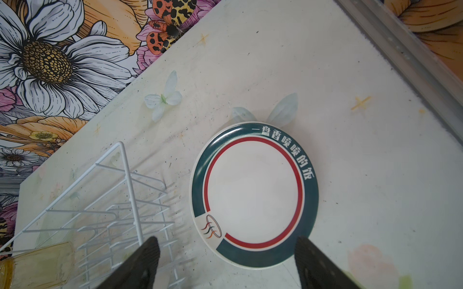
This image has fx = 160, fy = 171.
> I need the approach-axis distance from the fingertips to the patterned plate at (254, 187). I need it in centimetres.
11.6
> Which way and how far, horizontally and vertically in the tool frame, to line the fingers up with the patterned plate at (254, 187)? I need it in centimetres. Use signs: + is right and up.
[+4.0, -5.1]
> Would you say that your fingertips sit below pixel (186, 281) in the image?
no
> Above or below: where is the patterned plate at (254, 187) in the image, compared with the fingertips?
above
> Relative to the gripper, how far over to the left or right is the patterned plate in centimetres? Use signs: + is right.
+4.0
